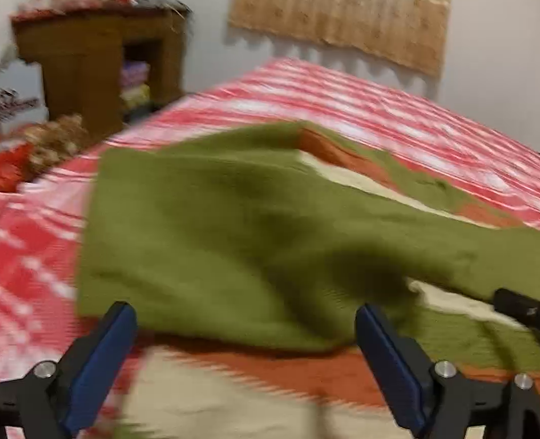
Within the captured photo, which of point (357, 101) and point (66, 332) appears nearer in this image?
point (66, 332)

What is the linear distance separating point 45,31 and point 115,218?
1496 mm

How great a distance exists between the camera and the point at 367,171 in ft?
1.048

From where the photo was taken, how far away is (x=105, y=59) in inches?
45.68

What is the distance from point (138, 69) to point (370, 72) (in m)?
1.441

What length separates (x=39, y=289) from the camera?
13.7cm

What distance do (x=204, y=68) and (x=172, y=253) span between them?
217.3 cm

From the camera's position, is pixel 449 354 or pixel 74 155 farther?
pixel 74 155

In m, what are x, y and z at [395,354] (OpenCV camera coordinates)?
(0.038, 0.039, 0.080)

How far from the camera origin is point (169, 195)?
0.165 meters

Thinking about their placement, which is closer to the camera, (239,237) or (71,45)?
(239,237)

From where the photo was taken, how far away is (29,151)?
986 mm

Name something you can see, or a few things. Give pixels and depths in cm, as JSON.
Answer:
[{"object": "sweater", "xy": [252, 241], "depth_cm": 15.9}]

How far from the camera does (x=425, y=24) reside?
4.832 feet

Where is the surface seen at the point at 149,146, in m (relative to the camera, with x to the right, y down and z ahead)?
(-0.125, -0.077, 0.302)

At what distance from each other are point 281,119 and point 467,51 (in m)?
1.942

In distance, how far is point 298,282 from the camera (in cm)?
14.9

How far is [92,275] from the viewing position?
5.10 inches
